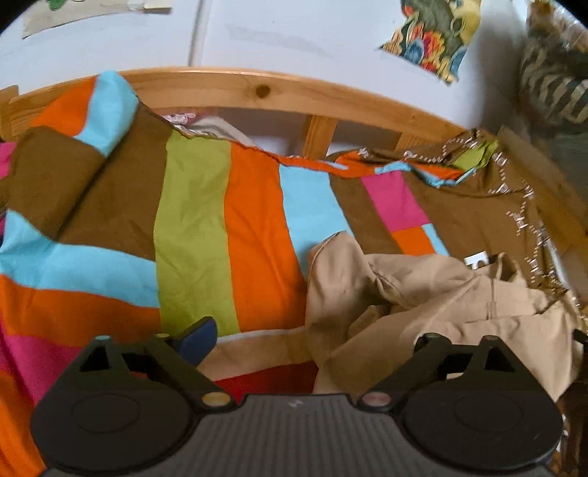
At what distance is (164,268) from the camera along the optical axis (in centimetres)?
21.6

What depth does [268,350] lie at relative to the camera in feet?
0.816

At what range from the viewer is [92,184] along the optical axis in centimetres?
17.2

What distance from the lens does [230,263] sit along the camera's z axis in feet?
0.883

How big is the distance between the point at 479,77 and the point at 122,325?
2.720 ft

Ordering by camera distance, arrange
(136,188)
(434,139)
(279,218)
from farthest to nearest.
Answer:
(434,139) → (279,218) → (136,188)

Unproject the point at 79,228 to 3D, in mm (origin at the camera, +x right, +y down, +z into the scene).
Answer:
(-169, -20, 162)

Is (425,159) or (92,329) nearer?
(92,329)

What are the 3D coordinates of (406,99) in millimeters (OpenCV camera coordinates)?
(230, -329, 478)

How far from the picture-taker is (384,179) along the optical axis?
0.447 metres

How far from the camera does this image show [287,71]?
0.374 m

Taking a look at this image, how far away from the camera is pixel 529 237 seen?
0.410 metres

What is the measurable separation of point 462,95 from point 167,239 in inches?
27.95

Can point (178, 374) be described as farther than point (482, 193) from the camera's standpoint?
No

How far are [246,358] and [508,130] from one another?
2.753 ft

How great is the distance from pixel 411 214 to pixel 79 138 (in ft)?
1.459

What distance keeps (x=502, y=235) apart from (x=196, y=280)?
0.526m

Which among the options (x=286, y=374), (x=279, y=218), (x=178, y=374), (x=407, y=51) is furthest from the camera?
(x=407, y=51)

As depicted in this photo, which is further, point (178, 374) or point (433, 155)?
point (433, 155)

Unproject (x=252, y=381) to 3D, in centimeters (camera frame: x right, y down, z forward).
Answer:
(-4.1, 11.4, 22.5)

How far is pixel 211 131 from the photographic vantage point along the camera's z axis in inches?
12.45

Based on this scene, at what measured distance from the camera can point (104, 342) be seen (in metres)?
0.078

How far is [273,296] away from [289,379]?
8.8 centimetres
